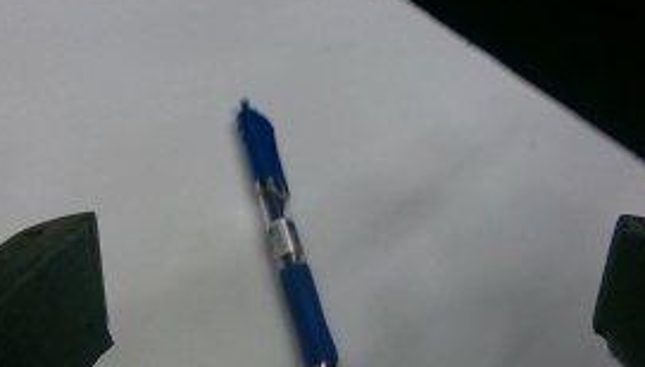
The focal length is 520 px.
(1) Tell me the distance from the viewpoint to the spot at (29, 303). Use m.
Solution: 0.066 metres
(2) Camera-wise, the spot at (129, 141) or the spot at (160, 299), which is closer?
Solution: the spot at (160, 299)
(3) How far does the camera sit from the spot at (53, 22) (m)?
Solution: 0.258 metres
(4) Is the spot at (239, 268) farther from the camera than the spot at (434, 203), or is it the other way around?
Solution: the spot at (434, 203)
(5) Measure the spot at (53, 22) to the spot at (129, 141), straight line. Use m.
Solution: 0.091 metres
